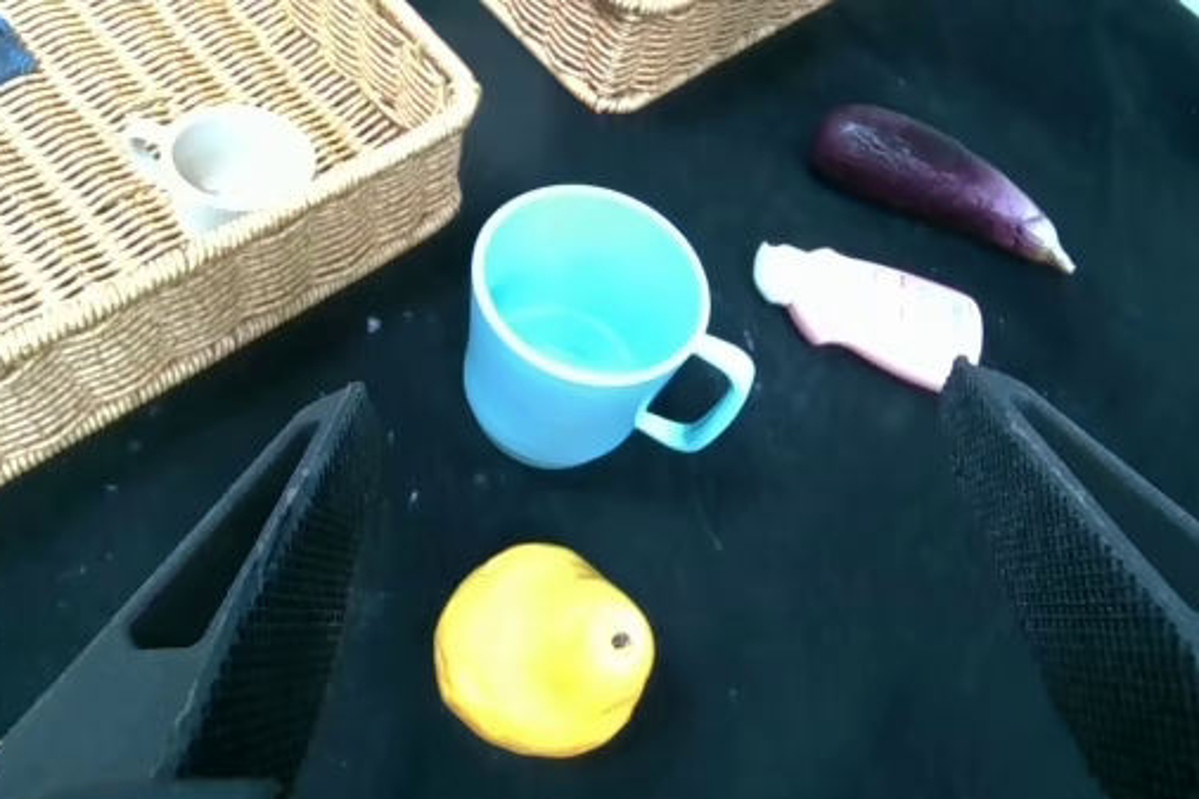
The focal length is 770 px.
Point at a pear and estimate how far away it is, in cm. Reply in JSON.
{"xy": [541, 648], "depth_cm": 22.9}
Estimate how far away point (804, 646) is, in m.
0.316
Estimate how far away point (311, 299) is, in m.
0.325
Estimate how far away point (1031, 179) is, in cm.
48.4
